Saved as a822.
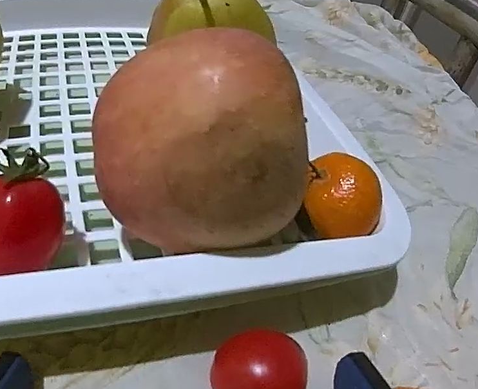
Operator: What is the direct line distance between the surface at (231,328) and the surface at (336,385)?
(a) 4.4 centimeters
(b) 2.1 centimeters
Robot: a
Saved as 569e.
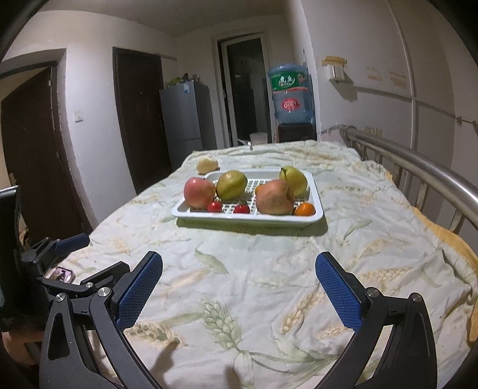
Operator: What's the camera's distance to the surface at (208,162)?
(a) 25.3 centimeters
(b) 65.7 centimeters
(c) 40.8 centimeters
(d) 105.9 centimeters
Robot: b
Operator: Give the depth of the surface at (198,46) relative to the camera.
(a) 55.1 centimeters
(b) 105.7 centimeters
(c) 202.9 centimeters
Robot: c
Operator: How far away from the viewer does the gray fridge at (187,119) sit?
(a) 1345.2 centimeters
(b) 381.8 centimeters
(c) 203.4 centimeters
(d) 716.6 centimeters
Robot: c
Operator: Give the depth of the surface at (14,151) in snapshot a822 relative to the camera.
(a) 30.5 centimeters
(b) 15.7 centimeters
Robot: b
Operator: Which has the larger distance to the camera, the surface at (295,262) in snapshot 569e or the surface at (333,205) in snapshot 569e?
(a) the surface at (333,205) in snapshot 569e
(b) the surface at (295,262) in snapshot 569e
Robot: a
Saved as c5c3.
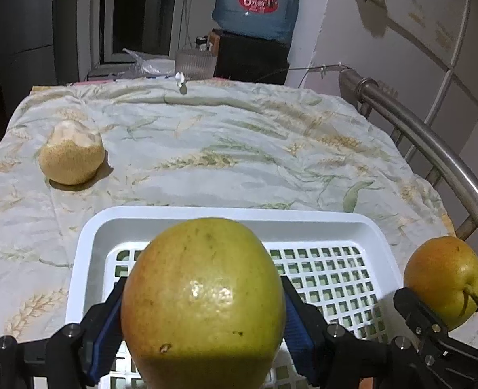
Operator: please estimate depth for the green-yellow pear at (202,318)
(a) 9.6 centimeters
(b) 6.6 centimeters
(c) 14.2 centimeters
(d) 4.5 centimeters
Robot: b
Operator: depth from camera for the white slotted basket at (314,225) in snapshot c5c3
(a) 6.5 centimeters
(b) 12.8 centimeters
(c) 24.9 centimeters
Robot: c
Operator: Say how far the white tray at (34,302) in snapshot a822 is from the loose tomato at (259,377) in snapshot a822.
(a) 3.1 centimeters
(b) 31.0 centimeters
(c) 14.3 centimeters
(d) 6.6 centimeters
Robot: d
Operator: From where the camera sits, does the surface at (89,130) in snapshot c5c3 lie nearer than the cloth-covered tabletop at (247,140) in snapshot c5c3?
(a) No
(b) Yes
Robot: b
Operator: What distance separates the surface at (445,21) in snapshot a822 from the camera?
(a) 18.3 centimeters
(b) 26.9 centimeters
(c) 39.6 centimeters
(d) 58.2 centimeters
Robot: c
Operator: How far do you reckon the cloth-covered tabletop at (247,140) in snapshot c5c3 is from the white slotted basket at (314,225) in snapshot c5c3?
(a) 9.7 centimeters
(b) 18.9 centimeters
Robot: b
